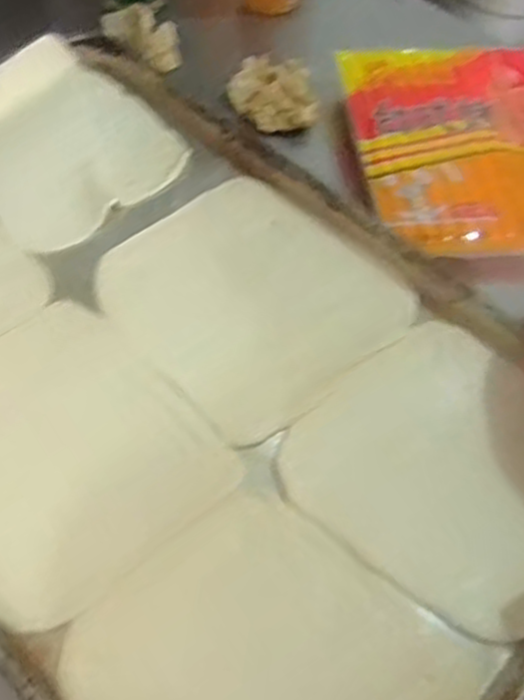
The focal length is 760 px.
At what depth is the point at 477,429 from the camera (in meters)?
0.547

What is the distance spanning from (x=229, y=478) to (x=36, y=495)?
0.418 ft

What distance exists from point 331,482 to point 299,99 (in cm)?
44.8

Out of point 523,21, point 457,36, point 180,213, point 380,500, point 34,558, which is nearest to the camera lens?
point 34,558

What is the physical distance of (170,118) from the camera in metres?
0.662

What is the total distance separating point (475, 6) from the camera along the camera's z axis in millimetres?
1540

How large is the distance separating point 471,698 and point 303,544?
12.6cm

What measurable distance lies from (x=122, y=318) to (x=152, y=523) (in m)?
0.154

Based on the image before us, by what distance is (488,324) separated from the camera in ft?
1.920

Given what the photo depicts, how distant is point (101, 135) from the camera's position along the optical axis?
2.095 ft

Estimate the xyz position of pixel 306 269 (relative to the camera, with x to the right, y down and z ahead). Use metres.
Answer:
(0.033, -0.063, 0.601)

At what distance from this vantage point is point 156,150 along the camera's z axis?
63.7 cm

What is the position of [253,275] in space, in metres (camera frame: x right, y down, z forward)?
(-0.008, -0.058, 0.595)

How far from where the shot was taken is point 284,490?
1.652 ft

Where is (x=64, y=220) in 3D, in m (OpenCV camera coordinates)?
(-0.157, -0.103, 0.589)

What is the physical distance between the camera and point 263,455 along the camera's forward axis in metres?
0.514

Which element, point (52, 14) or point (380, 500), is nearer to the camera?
point (380, 500)

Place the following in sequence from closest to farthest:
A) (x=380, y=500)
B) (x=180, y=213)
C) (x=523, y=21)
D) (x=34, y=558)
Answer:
(x=34, y=558), (x=380, y=500), (x=180, y=213), (x=523, y=21)

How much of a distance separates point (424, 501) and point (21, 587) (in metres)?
0.264

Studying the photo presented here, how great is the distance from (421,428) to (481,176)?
32.0 cm

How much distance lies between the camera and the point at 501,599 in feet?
1.589

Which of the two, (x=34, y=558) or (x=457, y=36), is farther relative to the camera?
(x=457, y=36)

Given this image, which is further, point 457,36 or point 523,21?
point 523,21
